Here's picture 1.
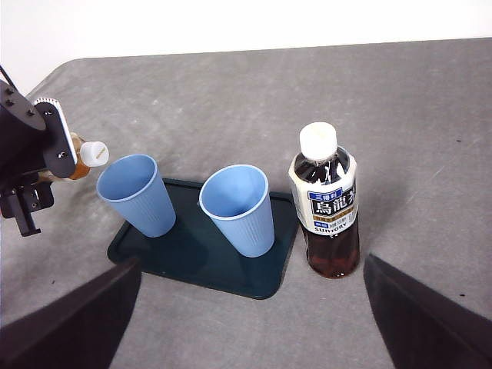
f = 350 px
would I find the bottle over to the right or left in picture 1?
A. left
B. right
B
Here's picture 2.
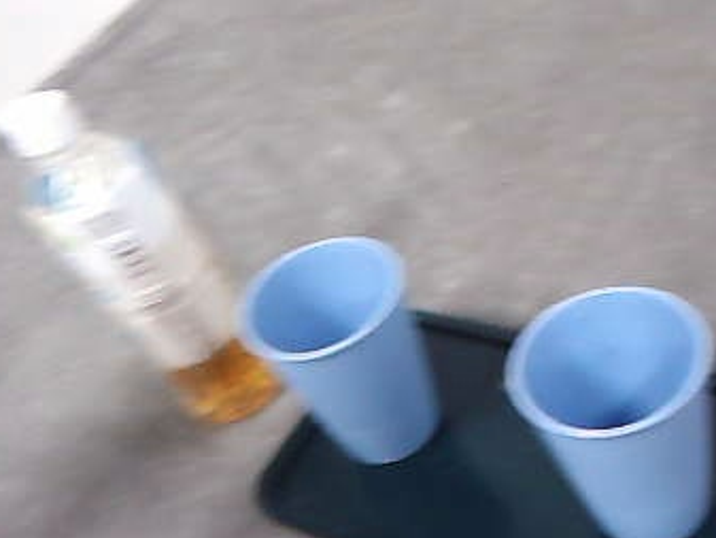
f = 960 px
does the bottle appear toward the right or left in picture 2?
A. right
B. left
B
